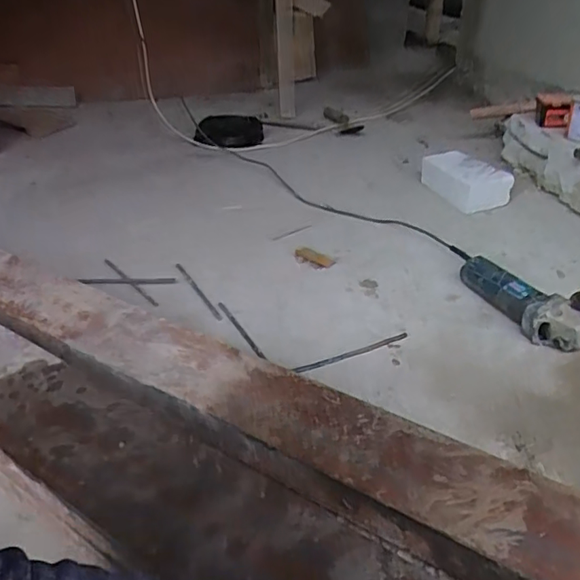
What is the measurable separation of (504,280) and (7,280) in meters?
0.84

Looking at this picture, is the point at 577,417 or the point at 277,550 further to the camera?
the point at 577,417

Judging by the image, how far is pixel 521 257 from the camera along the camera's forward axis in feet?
3.56

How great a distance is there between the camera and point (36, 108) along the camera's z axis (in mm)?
1742

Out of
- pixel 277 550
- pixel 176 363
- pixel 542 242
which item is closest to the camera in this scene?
pixel 277 550

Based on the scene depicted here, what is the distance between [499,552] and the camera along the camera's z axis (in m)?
0.49

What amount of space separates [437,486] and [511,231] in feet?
2.48

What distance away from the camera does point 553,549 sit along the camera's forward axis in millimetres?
485

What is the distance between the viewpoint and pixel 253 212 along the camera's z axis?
1203 millimetres

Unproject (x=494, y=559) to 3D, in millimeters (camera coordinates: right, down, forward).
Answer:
(185, 245, 486)

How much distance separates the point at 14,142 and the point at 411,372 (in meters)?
1.42

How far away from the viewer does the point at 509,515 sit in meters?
0.52

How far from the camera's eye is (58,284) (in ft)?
2.90

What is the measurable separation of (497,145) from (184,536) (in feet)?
4.82

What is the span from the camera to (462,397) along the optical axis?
770 millimetres

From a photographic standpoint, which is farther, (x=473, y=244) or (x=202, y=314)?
(x=473, y=244)

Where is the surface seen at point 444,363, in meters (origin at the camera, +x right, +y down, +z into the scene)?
(0.238, 0.114, 0.826)

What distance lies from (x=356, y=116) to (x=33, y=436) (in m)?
1.54

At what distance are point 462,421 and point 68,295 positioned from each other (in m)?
0.63

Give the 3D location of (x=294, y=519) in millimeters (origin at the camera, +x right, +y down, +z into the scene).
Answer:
(4, 199, 465)

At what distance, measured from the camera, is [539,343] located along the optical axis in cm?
84.4

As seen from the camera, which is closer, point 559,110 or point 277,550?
point 277,550

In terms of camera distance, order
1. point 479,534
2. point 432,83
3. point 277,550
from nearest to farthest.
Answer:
1. point 277,550
2. point 479,534
3. point 432,83
